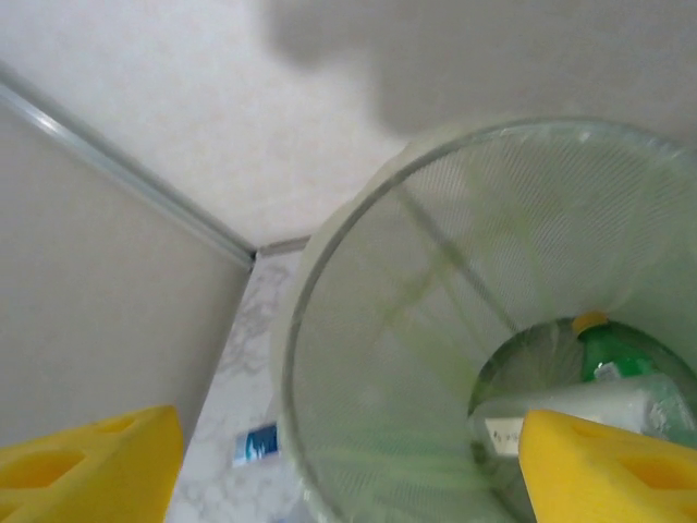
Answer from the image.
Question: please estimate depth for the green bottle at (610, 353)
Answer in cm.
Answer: 39.2 cm.

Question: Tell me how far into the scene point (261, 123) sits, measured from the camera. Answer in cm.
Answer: 61.5 cm.

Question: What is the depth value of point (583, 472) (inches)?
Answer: 2.7 in.

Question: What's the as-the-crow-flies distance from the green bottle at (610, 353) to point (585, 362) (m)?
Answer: 0.025 m.

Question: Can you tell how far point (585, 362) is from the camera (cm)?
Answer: 40.9 cm.

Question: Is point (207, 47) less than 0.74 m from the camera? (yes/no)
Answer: Yes.

